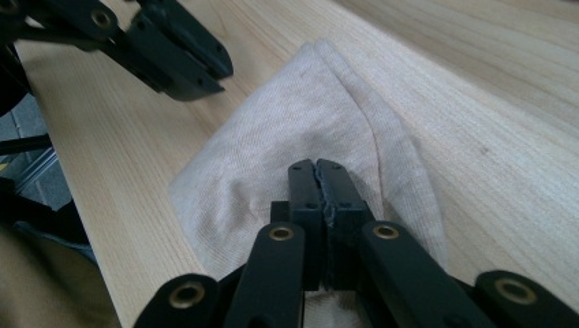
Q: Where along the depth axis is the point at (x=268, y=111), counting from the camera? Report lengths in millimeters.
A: 126 millimetres
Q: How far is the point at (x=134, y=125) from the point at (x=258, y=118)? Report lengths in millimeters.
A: 87 millimetres
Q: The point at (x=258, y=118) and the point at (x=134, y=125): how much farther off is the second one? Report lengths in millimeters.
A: 44 millimetres
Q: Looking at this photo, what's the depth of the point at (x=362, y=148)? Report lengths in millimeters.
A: 103 millimetres
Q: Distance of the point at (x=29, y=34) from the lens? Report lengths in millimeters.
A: 85 millimetres
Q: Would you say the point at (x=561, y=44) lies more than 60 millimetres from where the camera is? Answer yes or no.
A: yes
